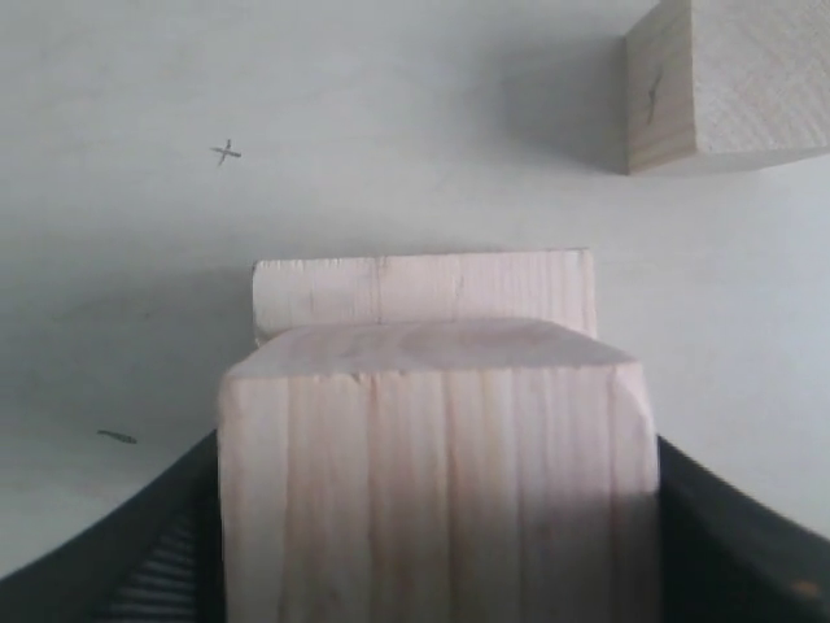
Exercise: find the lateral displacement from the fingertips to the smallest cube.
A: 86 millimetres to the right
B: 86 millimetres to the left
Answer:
A
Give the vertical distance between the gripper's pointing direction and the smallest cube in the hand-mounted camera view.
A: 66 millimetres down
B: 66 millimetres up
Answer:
B
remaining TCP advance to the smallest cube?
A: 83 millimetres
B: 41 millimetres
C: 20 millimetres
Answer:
A
